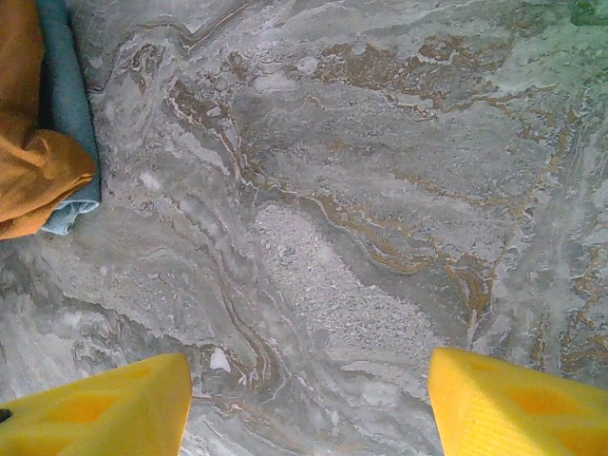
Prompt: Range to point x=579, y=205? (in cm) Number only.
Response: 17.7

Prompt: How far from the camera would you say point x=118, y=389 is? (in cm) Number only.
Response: 7.3

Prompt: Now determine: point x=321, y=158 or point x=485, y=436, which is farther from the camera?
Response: point x=321, y=158

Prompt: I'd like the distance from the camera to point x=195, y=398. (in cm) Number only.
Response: 30.4

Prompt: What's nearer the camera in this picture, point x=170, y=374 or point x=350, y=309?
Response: point x=170, y=374

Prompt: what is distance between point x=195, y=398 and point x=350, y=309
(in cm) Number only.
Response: 16.3

